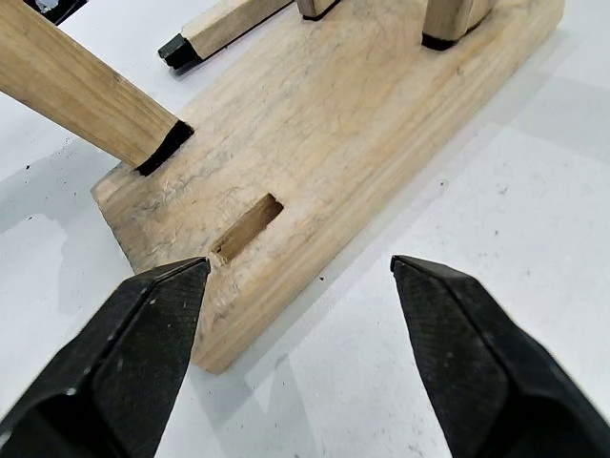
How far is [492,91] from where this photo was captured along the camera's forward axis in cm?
14.1

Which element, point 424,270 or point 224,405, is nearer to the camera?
point 424,270

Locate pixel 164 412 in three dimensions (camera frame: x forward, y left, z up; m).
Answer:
(0.069, 0.033, -0.040)

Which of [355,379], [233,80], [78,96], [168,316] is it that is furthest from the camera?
[233,80]

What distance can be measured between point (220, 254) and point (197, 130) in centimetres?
9.5

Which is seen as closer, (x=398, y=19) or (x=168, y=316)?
(x=168, y=316)

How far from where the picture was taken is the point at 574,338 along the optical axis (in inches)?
3.78

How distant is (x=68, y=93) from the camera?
145mm

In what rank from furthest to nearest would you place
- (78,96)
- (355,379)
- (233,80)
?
(233,80), (78,96), (355,379)

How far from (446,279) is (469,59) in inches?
4.50

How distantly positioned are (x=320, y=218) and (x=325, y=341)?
1.96 inches

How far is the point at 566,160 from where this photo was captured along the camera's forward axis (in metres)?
0.12

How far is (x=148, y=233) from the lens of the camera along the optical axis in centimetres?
15.0

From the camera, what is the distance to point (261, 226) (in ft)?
0.44

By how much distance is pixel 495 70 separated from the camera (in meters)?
0.13

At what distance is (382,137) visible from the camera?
0.410 ft

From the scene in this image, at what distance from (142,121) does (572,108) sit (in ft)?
0.72

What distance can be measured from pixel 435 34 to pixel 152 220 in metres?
0.17

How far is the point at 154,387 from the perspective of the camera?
65mm

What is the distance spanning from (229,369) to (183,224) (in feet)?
0.24

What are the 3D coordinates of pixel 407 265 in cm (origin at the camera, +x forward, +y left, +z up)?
(9.0, -3.2, -0.6)

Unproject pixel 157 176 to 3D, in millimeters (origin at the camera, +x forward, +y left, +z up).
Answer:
(171, 86, 41)

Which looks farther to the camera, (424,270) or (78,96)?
(78,96)
